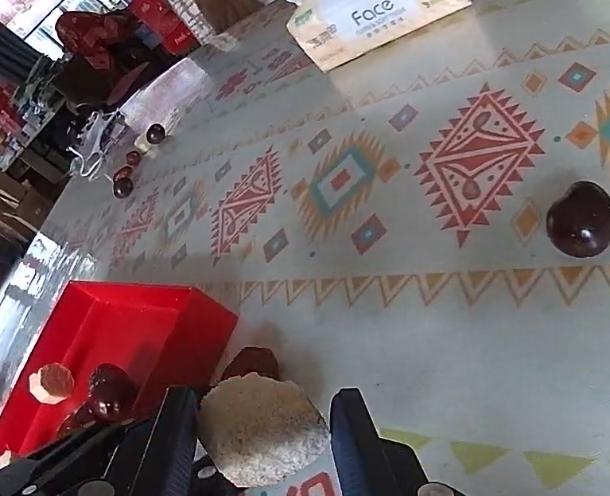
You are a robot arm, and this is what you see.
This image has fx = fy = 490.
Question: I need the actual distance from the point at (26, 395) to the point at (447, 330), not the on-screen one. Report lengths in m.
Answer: Looks like 0.387 m.

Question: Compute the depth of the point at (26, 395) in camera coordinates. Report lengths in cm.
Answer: About 38.8 cm from the camera.

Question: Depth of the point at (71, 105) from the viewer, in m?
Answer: Approximately 3.307 m.

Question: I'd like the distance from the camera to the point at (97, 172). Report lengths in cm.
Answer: That's 78.4 cm.

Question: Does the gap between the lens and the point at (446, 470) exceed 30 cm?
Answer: no

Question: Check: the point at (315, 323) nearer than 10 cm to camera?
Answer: no

